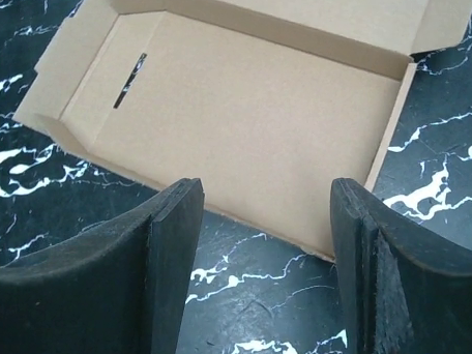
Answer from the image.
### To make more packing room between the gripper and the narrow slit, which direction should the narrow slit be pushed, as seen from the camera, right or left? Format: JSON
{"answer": "left"}

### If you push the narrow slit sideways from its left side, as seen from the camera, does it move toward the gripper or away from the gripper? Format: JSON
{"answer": "toward the gripper"}

